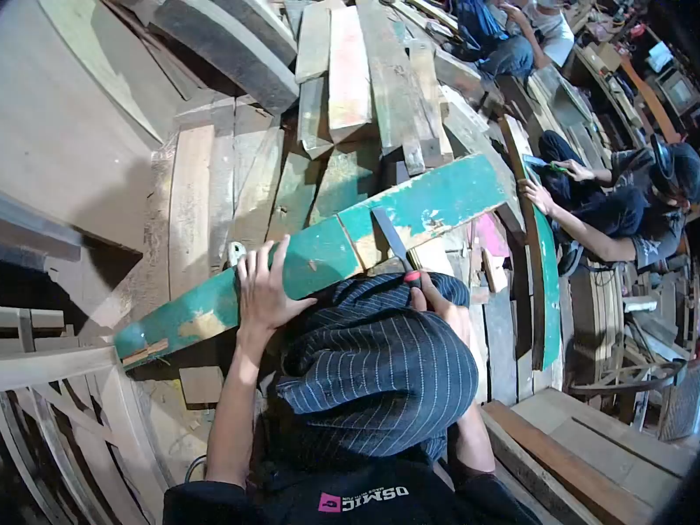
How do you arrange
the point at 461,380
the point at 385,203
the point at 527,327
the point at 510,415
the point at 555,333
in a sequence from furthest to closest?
1. the point at 527,327
2. the point at 555,333
3. the point at 510,415
4. the point at 385,203
5. the point at 461,380

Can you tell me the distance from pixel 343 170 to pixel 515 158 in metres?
0.698

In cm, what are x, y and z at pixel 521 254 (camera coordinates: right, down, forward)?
(63.2, -2.8, 84.8)

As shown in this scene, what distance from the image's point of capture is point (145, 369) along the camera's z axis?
47.2 cm

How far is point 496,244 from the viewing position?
82.5 cm

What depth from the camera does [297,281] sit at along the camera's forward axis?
1.370 ft

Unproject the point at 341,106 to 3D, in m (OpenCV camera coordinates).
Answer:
(-0.015, -0.345, 0.524)

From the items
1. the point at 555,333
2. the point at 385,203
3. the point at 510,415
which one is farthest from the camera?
the point at 555,333

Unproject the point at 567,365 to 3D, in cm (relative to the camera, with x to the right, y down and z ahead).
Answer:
(96.8, 45.0, 82.5)

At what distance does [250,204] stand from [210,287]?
0.930ft

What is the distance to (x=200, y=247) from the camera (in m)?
0.552

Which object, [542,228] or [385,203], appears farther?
[542,228]

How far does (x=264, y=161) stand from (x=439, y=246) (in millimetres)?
546

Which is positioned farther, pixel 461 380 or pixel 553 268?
pixel 553 268

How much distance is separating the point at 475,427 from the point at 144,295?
29.06 inches

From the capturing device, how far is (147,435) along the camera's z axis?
0.450 metres

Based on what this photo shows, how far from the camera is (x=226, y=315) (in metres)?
0.424

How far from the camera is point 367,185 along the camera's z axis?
51.6 centimetres

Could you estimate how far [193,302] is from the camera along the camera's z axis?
0.438 m

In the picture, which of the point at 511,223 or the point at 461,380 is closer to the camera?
the point at 461,380

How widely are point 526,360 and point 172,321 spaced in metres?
1.073

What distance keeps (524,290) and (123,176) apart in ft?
4.272

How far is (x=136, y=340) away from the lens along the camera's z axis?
440 mm
